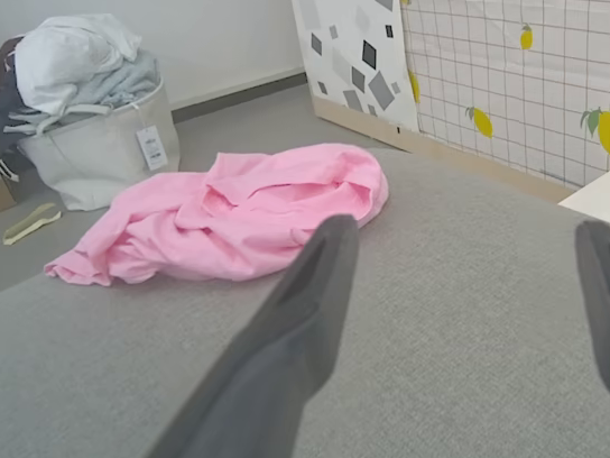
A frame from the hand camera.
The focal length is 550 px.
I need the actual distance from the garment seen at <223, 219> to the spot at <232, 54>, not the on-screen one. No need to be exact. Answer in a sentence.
The Euclidean distance from the garment seen at <223, 219> to the spot at <232, 54> measures 1.73 metres.
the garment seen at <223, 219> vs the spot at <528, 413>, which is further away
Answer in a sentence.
Measured from the camera, the farther of the garment seen at <223, 219> and the spot at <528, 413> is the garment seen at <223, 219>.
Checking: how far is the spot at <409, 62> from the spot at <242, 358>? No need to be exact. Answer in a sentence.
distance from the spot at <409, 62> to the spot at <242, 358> is roughly 1.30 metres
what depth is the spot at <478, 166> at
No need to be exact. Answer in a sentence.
From the lens, the spot at <478, 166> is about 1.22 metres away.
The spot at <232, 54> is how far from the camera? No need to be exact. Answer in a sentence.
The distance from the camera to the spot at <232, 54> is 2.05 metres.
